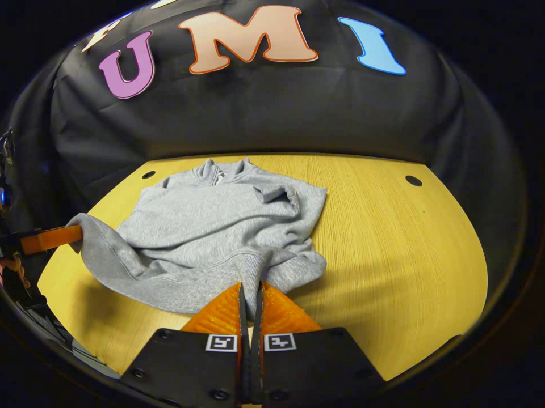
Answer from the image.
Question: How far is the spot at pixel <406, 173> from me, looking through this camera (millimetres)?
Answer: Approx. 416 millimetres.

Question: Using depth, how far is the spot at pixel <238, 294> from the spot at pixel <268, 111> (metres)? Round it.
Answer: Approx. 0.50 metres.

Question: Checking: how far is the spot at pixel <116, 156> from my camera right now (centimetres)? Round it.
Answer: Approx. 53 centimetres.

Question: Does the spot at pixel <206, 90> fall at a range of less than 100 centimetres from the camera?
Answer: Yes.

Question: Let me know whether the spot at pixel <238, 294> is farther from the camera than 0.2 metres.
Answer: No.

